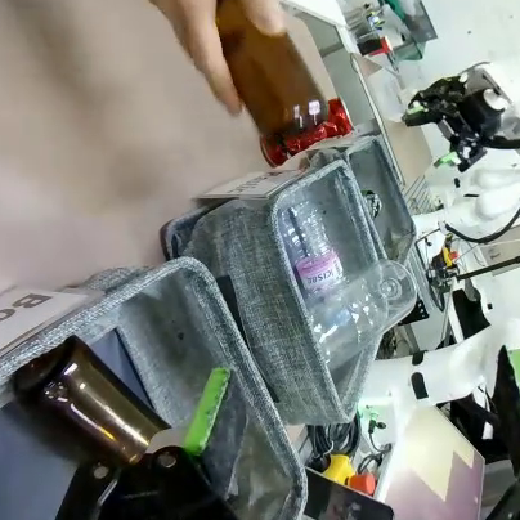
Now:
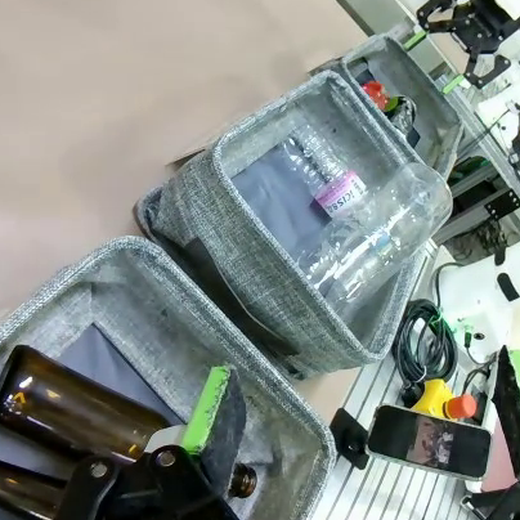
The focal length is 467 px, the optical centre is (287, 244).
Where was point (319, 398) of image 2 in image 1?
hidden
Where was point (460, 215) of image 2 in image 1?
hidden
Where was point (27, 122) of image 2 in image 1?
[88, 112]
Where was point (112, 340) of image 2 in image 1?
[128, 349]
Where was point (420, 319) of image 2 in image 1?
hidden
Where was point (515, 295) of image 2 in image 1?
[424, 394]
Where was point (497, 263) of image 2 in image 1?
[414, 362]
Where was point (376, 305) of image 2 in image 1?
[339, 376]
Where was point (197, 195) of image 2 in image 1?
[239, 238]
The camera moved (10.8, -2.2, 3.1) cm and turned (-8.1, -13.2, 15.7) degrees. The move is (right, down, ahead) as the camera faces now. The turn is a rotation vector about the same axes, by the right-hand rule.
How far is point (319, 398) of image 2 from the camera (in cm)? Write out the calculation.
In image 1: hidden, so can't triangulate
Depth: about 43.9 cm
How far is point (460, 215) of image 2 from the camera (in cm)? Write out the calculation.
In image 1: hidden, so can't triangulate
Depth: about 197.6 cm
